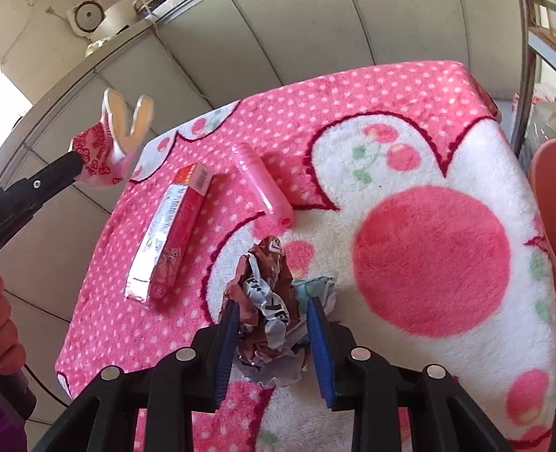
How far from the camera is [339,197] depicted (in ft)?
0.649

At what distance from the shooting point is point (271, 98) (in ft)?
1.017

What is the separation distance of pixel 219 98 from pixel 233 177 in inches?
40.61

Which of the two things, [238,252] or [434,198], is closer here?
[434,198]

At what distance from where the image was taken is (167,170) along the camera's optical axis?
13.61 inches

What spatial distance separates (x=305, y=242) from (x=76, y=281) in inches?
28.70

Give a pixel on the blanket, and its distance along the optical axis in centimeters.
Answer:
(418, 109), 20.6 centimeters

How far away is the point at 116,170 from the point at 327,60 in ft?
3.157

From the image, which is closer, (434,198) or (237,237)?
(434,198)

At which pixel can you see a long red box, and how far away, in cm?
(171, 235), 23.2 cm

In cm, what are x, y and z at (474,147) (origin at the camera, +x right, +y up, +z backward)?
(15.8, 6.6, -15.6)

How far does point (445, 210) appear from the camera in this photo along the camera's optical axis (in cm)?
15.2

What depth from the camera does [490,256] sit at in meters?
0.119

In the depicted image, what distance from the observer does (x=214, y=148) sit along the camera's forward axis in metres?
0.321

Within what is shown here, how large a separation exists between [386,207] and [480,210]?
0.073 meters

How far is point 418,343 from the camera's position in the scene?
0.389ft

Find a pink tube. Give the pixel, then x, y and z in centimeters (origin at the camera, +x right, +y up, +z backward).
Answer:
[265, 185], at (-1.0, 3.4, -21.4)

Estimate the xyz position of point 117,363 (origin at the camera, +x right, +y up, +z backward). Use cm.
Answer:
(-16.6, -14.0, -20.0)

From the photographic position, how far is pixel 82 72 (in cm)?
54.1

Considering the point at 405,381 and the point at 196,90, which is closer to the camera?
the point at 405,381
